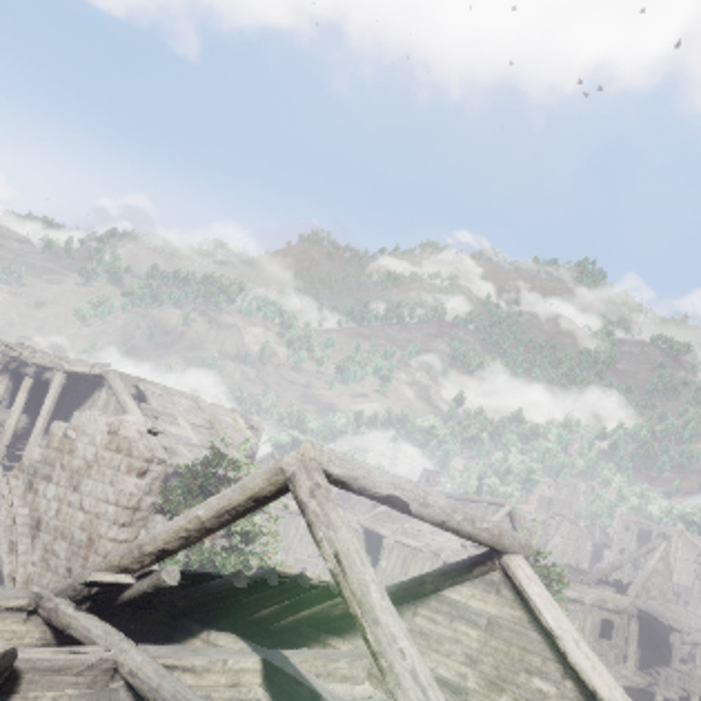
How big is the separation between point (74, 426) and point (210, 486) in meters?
8.08

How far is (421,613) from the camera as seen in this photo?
486 inches

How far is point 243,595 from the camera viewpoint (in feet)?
37.7

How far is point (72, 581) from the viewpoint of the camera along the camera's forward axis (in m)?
11.0

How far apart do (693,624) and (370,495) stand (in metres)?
31.5

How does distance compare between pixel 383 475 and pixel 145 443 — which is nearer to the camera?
pixel 383 475

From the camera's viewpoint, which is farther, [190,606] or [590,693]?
[190,606]

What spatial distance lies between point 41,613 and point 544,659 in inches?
300

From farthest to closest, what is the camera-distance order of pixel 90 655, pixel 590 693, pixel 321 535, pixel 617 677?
pixel 617 677
pixel 590 693
pixel 90 655
pixel 321 535

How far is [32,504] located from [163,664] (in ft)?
20.1

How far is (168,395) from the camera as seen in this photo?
34.2 m

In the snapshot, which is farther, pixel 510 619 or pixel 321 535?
pixel 510 619

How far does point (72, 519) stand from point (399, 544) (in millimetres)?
29198

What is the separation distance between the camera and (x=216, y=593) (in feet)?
36.3

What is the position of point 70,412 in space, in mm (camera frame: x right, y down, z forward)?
(-12403, 3012, 33734)

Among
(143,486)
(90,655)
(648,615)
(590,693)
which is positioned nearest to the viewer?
(90,655)

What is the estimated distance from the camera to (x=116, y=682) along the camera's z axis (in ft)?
30.6

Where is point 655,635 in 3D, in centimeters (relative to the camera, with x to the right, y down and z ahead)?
(1555, 1460, 3415)

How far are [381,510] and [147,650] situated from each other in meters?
35.5

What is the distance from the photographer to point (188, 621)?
12251 mm

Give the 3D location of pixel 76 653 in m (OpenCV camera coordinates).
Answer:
(-3.30, 3.78, 9.10)

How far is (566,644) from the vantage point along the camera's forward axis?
10274 mm
